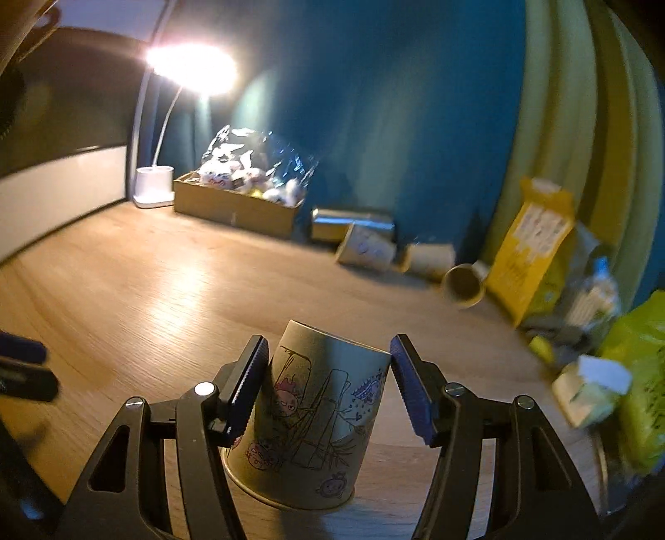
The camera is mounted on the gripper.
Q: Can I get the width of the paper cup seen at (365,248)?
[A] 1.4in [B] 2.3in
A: B
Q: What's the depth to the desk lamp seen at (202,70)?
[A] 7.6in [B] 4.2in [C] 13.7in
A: C
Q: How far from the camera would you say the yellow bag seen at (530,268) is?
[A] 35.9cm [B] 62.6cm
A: A
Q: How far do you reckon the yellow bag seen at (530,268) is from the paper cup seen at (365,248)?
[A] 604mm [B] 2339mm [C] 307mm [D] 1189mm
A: C
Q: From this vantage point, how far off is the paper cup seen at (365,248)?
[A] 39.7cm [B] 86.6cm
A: A
